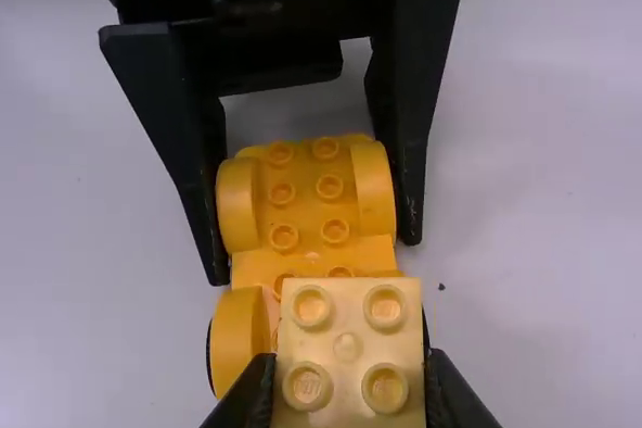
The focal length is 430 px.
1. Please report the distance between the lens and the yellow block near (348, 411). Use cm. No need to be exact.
9 centimeters
